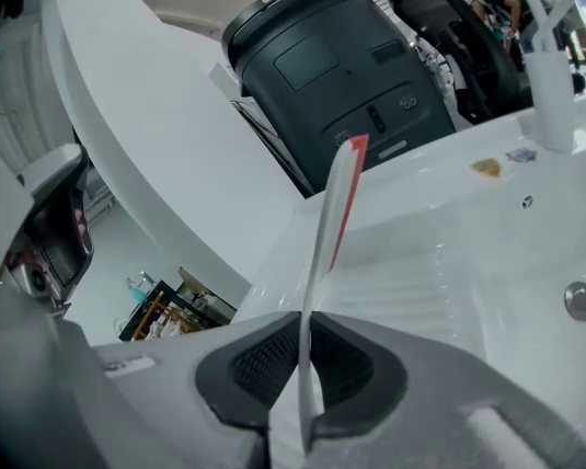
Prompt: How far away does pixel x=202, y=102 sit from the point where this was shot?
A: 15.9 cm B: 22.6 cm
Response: B

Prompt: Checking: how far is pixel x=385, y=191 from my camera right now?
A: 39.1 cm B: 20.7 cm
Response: B

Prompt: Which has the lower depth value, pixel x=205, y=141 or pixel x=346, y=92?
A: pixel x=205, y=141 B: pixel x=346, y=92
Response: A

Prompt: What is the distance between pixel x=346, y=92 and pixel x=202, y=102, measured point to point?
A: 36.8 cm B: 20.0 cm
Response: A

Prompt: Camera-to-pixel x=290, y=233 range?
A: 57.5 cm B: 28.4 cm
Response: B

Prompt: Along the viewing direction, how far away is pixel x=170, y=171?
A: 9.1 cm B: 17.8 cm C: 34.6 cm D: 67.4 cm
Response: B

